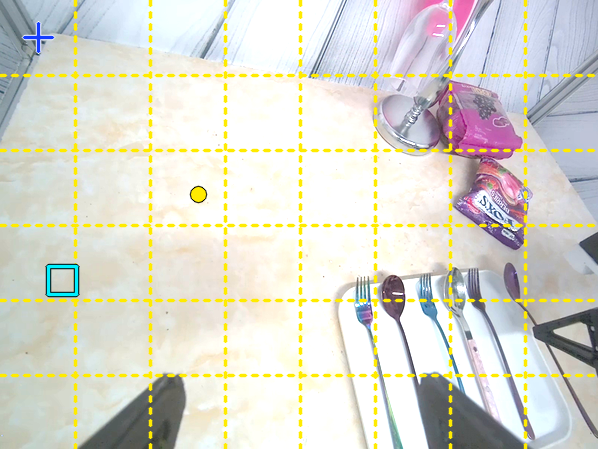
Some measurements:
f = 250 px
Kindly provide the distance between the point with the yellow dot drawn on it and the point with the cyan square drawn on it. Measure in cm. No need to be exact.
16 cm.
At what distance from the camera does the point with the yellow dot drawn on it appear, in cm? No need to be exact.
33 cm.
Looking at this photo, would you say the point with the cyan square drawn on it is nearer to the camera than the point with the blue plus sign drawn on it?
Yes.
